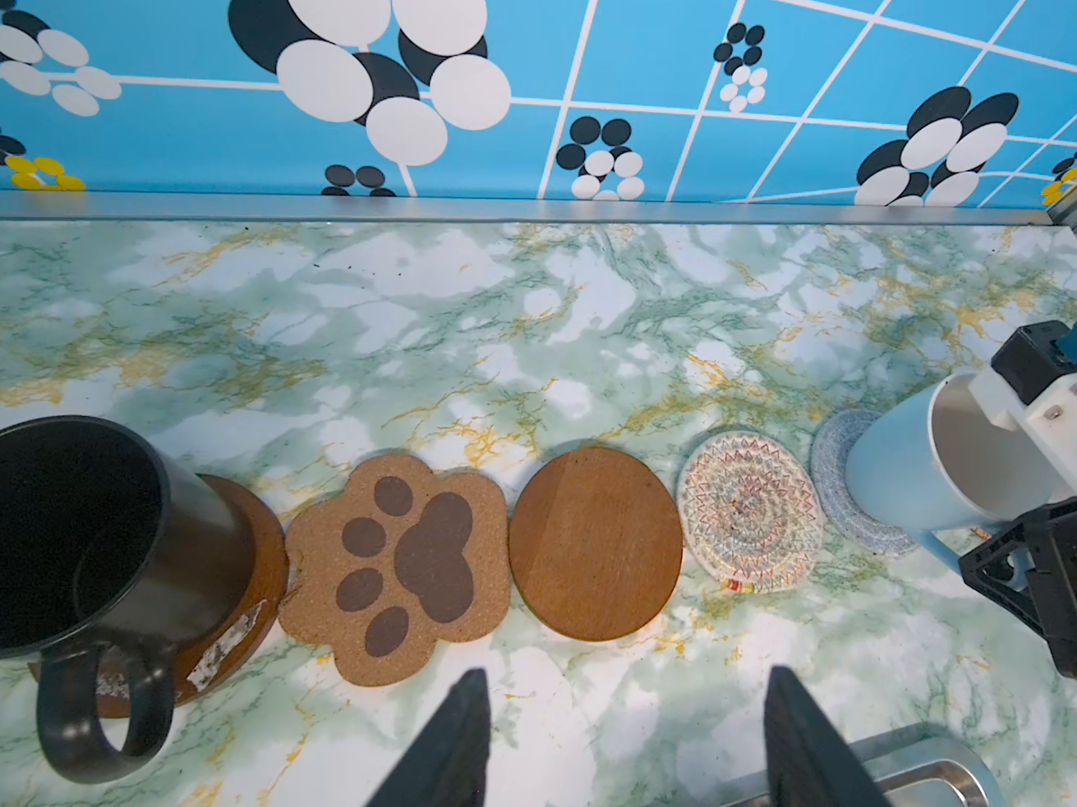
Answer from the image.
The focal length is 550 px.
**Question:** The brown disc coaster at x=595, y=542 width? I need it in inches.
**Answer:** Around 4.3 in.

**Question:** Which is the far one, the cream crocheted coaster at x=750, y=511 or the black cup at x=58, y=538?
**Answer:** The cream crocheted coaster.

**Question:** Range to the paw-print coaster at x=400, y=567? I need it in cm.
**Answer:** Around 31.6 cm.

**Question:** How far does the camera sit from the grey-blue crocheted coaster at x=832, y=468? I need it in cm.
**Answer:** Around 40.7 cm.

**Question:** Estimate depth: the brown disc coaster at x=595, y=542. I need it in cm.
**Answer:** Around 34.2 cm.

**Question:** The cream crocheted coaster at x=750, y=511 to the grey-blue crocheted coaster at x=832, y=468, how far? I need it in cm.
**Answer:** Around 7.7 cm.

